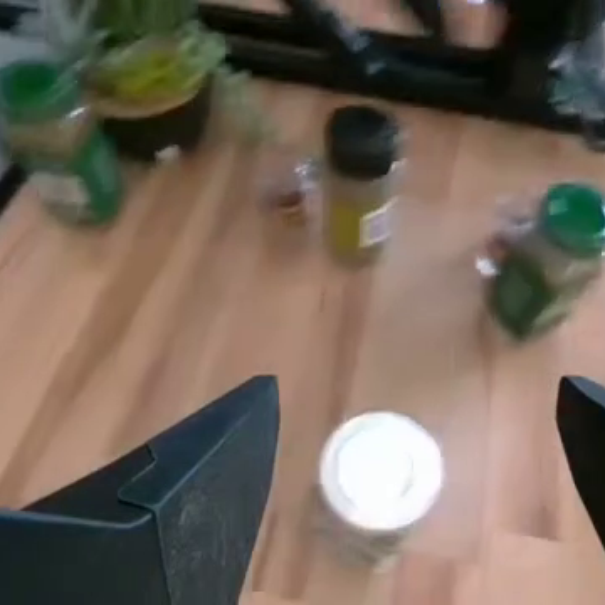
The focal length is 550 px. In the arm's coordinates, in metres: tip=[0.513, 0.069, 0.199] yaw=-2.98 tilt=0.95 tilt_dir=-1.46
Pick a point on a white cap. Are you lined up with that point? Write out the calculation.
White cap: pixel (380, 468)
Spot straight below the gripper: (380, 517)
Error right in the image ~ 0.000 m
Error up in the image ~ 0.017 m
Image right, in the arm's axes = (cos(yaw), sin(yaw)) = (cos(-2.98), sin(-2.98)) = (-0.987, -0.161)
Image up, in the arm's axes = (-sin(yaw), cos(yaw)) = (0.161, -0.987)
Move = error right * image right + error up * image up = 0.000 * (-0.987, -0.161) + 0.017 * (0.161, -0.987) = (0.003, -0.017) m
Goal = tip + move = (0.513, 0.069) + (0.003, -0.017) = (0.516, 0.052) m
Length of the move = sqrt(0.003**2 + (-0.017)**2) = 0.017 m
Lined up (within 0.02 m)? 0.017 < 0.02, so yes
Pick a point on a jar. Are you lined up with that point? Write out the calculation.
Jar: pixel (59, 145)
Spot straight below the gripper: (380, 517)
Error right in the image ~ -0.187 m
Error up in the image ~ 0.211 m
Image right, in the arm's axes = (cos(yaw), sin(yaw)) = (cos(-2.98), sin(-2.98)) = (-0.987, -0.161)
Image up, in the arm's axes = (-sin(yaw), cos(yaw)) = (0.161, -0.987)
Move = error right * image right + error up * image up = -0.187 * (-0.987, -0.161) + 0.211 * (0.161, -0.987) = (0.219, -0.178) m
Goal = tip + move = (0.513, 0.069) + (0.219, -0.178) = (0.732, -0.109) m
Length of the move = sqrt(0.219**2 + (-0.178)**2) = 0.282 m
Lined up (within 0.02 m)? 0.282 >= 0.02, so no
